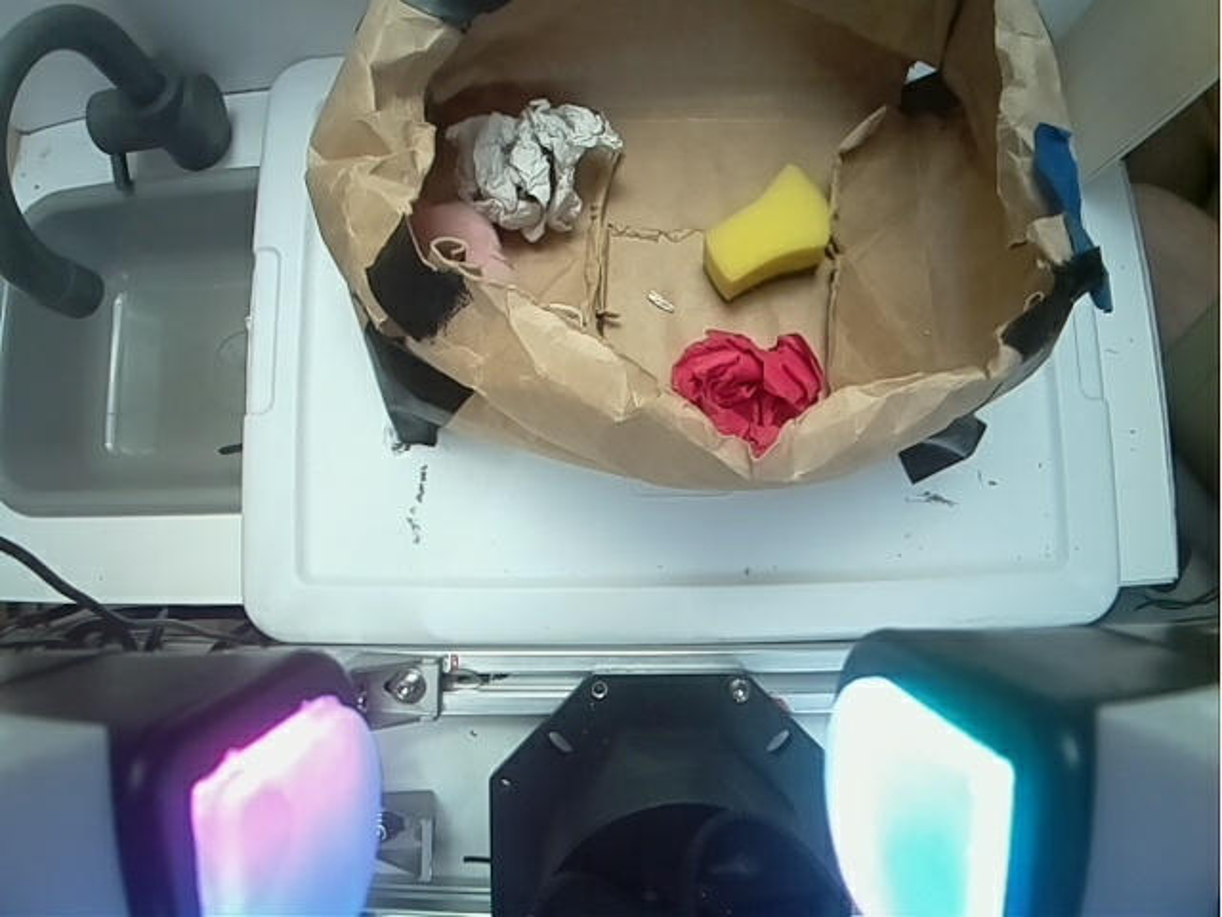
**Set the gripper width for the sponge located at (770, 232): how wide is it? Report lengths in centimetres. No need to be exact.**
4 centimetres

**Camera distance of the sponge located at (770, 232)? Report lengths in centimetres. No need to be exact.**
26 centimetres

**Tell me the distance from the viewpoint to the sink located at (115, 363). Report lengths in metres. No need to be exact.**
0.33 metres

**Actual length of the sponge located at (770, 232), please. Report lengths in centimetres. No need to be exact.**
6 centimetres

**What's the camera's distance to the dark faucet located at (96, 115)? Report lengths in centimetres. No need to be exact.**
29 centimetres

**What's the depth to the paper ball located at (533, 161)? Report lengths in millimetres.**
258 millimetres

